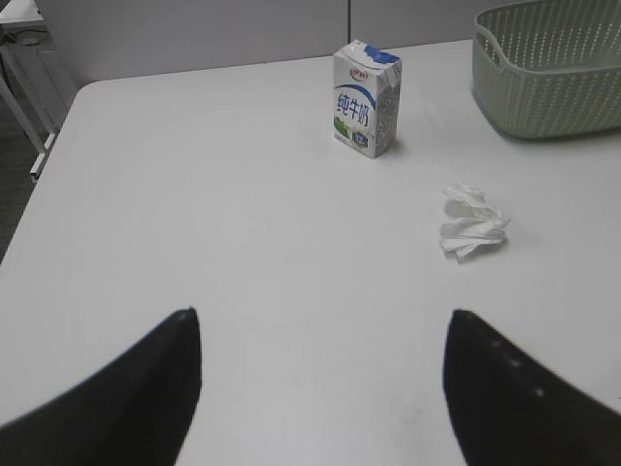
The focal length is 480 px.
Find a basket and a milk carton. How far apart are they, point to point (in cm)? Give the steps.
Basket: at (546, 57), depth ≈ 61.3 cm
Milk carton: at (367, 73), depth ≈ 45.0 cm
Offset across the image ≈ 25.6 cm
Depth offset = 61.3 - 45.0 = 16.3 cm
Straight-line distance = sqrt(offset across the image^2 + depth offset^2) = sqrt(25.6^2 + 16.3^2) = 30.3 cm
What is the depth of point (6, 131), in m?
1.98
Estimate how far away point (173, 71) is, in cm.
67.7
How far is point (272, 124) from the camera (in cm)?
57.6
